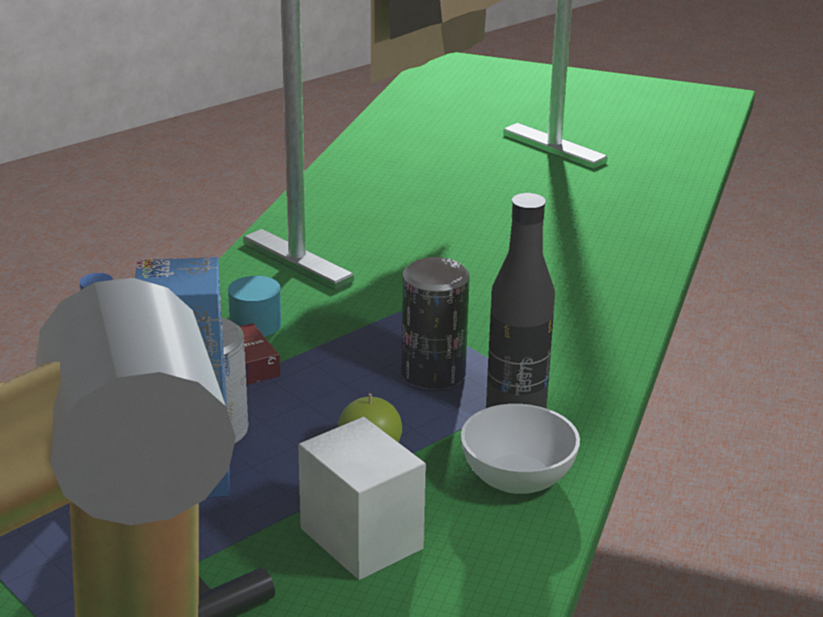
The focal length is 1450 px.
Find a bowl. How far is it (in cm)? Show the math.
Position in the image: (519, 446)
Edges: (463, 448), (578, 448)
Size in pixels = 578 - 463 = 115 px
Physical size ≈ 10.8 cm
Depth = focal length · physical size / size in pixels = 1450 · 10.8 / 115 = 136.2 cm
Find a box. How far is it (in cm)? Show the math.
Position in the image: (362, 496)
Edges: (360, 418), (365, 577)
Size in pixels = √((365 - 360)² + (577 - 418)²) = 159 px
Physical size ≈ 13.5 cm
Depth = focal length · physical size / size in pixels = 1450 · 13.5 / 159 = 123.1 cm
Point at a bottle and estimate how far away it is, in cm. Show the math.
Position in the image: (521, 313)
Edges: (517, 403), (528, 194)
Size in pixels = √((528 - 517)² + (403 - 194)²) = 209 px
Physical size ≈ 20.6 cm
Depth = focal length · physical size / size in pixels = 1450 · 20.6 / 209 = 142.9 cm
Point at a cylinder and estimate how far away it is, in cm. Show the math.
Position in the image: (255, 303)
Edges: (229, 306), (280, 306)
Size in pixels = 280 - 229 = 51 px
Physical size ≈ 5.4 cm
Depth = focal length · physical size / size in pixels = 1450 · 5.4 / 51 = 153.5 cm
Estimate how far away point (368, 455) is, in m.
1.209
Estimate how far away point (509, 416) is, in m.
1.364
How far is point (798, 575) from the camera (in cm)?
248.2
